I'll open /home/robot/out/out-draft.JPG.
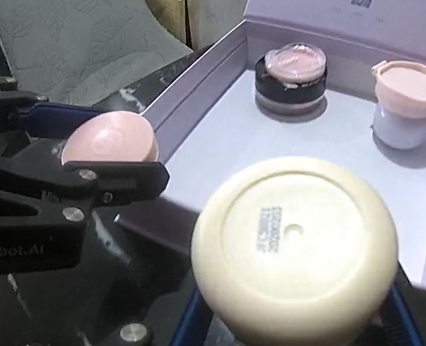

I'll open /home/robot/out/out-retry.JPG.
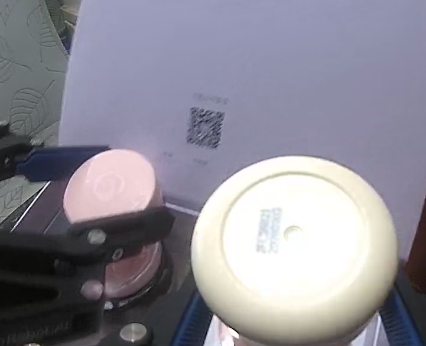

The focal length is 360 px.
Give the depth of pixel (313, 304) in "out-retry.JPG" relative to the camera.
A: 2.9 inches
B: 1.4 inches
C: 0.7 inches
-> A
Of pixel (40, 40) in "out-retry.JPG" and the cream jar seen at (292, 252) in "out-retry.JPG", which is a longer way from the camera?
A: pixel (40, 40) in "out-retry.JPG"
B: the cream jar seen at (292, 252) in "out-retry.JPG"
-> A
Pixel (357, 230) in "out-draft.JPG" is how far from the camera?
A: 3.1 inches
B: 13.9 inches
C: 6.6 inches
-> A
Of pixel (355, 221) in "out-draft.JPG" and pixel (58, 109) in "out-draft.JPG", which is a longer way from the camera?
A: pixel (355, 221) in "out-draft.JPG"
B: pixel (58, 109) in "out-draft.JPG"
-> B
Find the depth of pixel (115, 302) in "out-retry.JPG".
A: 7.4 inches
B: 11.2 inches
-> A
